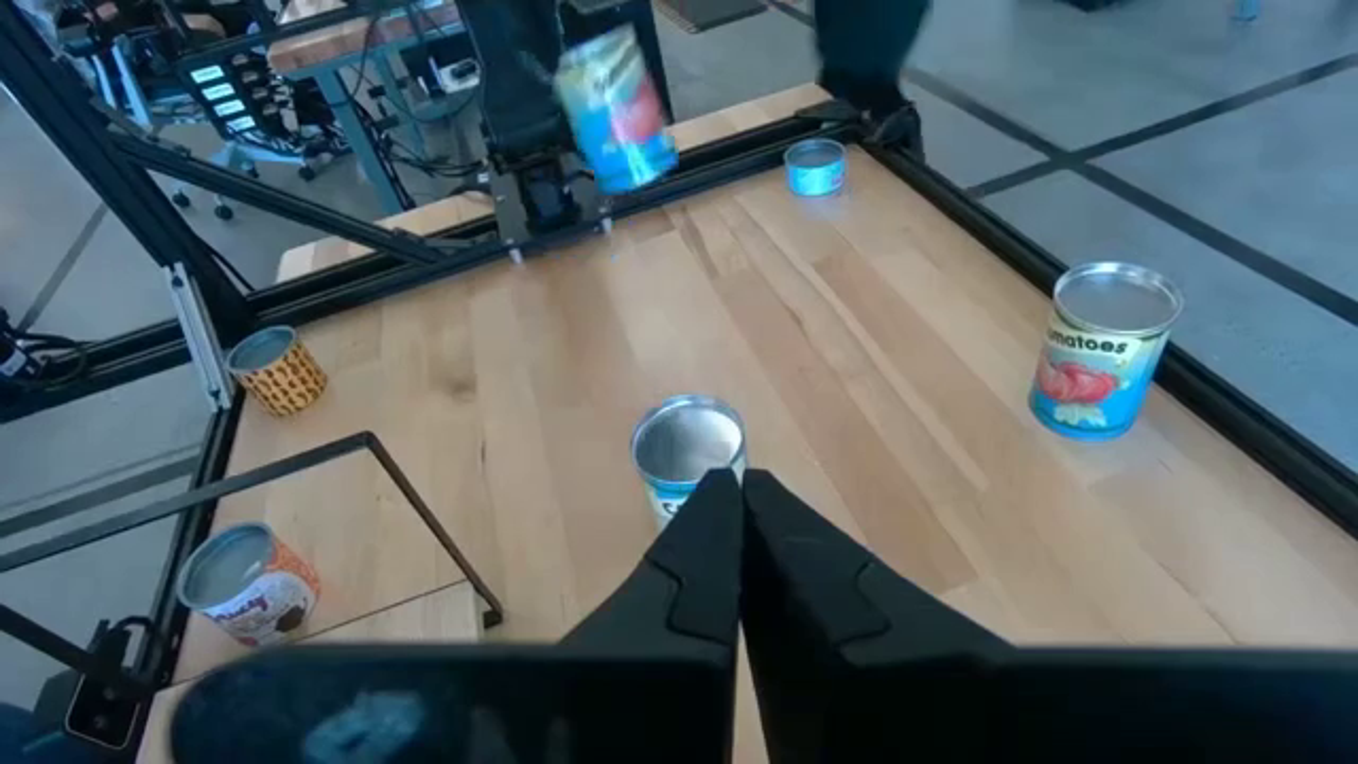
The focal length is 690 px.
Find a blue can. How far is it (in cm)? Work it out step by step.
Pixel: (605, 88)
Edges: (588, 43), (643, 186)
Span in pixels = sqrt((643 - 588)^2 + (186 - 43)^2) = 153 px
Actual span: about 10.1 cm
Distance = focal length * actual span / span in pixels = 690 * 10.1 / 153 = 45.5 cm
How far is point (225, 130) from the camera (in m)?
1.84
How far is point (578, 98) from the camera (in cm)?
47.8
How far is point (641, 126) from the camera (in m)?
0.49
